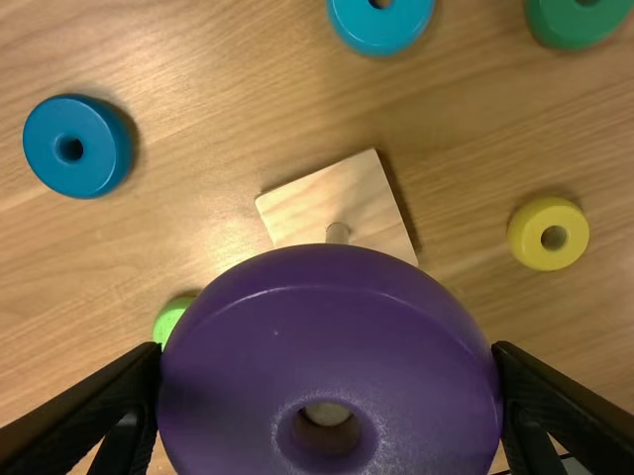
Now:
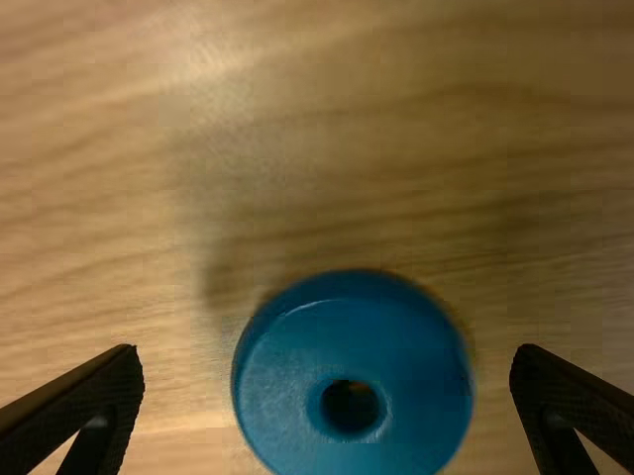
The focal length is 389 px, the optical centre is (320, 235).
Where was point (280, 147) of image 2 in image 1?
[26, 51]
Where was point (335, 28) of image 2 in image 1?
out of view
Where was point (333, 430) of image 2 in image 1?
[67, 161]
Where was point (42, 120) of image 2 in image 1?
out of view
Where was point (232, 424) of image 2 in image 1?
[47, 190]
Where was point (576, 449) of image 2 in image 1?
on the gripper
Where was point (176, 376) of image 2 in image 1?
[16, 170]
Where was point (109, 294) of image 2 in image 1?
out of view
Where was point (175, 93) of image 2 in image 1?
out of view
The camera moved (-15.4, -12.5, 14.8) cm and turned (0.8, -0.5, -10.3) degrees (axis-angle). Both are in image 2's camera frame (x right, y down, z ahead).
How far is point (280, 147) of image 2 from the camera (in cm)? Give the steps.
Match in image 1: (26, 51)
Lens distortion: small
Without the rotation = (26, 51) rotated by (-0.8, 0.5, 10.3) degrees = (70, 10)
Parallax in x = 70 - 280 = -210 px
Pixels from centre = 70 - 320 = -250 px
Depth = (focal length · move right - pixels from centre · move ahead) / parallax = (389 · (-15.4) - (-250) · 14.8) / (-210) = (-5990.6 - (-3700)) / (-210) = -2290.6 / (-210) = 10.9 cm
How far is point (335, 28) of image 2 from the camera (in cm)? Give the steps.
Match in image 1: out of view, so can't triangulate
Estimated depth ≈ 9.7 cm
